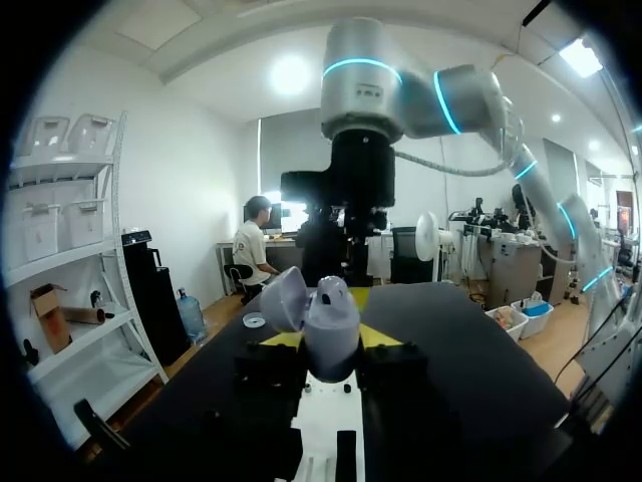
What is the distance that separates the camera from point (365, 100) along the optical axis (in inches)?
6.37

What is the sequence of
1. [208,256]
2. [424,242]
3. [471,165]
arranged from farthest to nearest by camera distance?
[471,165] > [208,256] > [424,242]

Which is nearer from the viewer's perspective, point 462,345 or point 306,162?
point 462,345

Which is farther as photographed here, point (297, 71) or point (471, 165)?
point (471, 165)

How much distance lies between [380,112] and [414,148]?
2.87 metres

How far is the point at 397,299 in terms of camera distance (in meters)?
0.59

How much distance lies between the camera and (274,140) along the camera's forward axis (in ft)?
8.81

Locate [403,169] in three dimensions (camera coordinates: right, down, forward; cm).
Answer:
(98.0, -102.4, 258.4)

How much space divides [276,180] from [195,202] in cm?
120.2

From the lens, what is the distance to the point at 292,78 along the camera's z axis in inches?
67.78

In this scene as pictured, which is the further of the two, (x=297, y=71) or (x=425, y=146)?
(x=425, y=146)

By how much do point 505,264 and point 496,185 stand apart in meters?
1.74

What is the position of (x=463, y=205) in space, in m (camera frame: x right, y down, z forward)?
(1.882, -0.569, 2.518)

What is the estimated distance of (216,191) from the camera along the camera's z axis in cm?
227.3

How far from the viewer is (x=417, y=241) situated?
138.7cm

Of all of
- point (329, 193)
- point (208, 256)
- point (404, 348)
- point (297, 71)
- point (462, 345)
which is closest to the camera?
point (404, 348)

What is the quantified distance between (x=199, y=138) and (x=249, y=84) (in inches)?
32.70

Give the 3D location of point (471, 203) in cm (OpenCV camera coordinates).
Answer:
(201.6, -60.3, 248.4)

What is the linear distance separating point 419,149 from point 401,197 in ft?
2.48

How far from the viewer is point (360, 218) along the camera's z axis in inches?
7.81

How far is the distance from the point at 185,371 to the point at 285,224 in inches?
98.34

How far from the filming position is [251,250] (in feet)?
5.50

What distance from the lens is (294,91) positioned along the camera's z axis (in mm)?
2013
